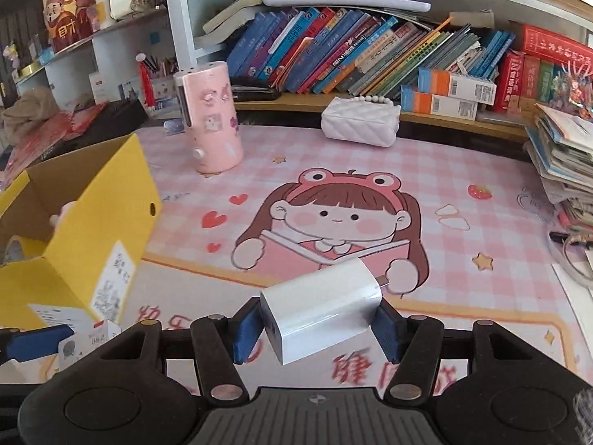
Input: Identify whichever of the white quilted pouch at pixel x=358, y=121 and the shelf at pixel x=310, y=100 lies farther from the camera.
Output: The shelf
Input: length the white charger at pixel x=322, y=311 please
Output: 5.2 cm
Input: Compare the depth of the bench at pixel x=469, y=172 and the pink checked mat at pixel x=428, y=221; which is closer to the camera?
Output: The pink checked mat
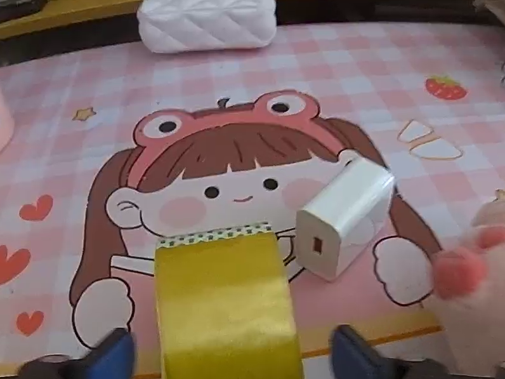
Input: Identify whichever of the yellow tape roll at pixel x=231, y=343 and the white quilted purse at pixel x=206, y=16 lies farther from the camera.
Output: The white quilted purse
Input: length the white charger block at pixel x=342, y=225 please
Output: 6.7 cm
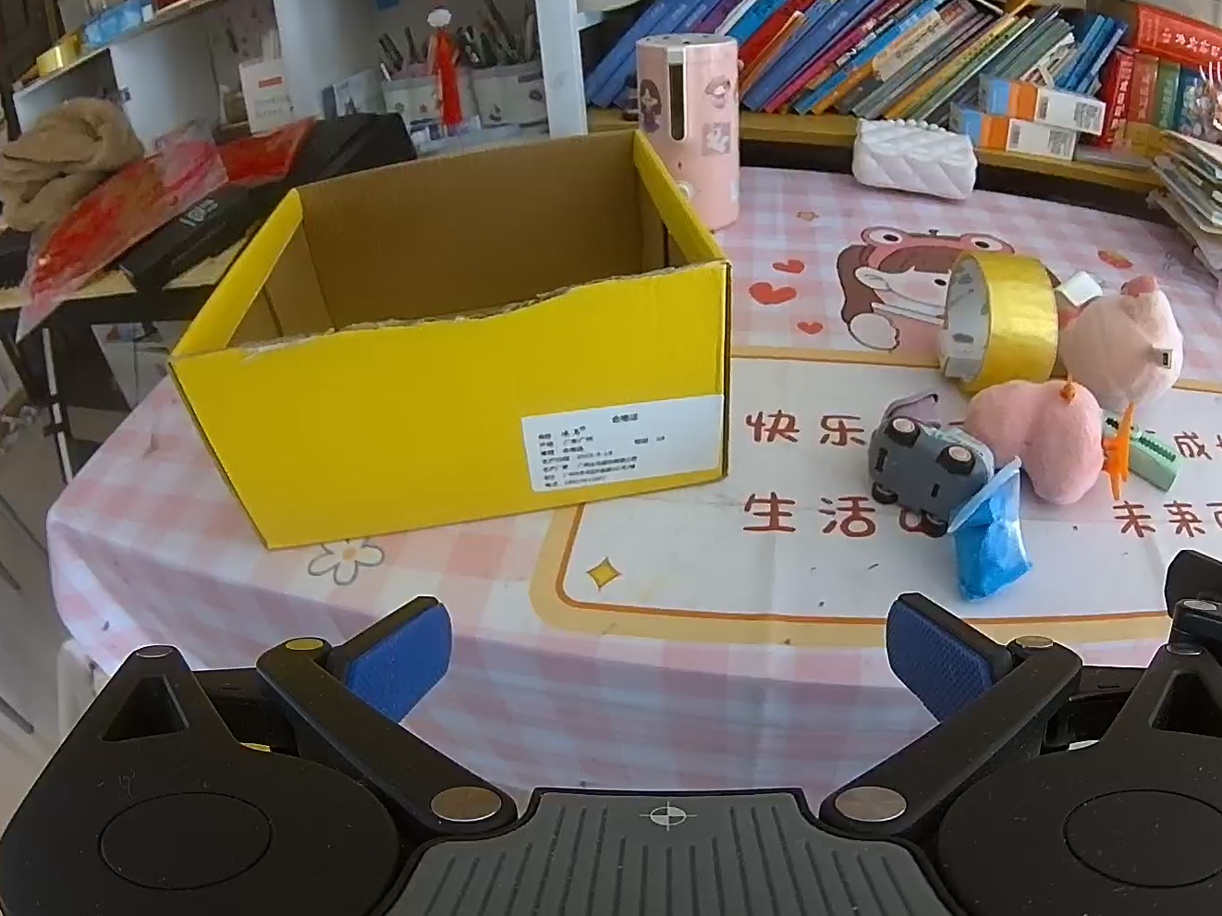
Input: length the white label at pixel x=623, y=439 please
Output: 8.9 cm
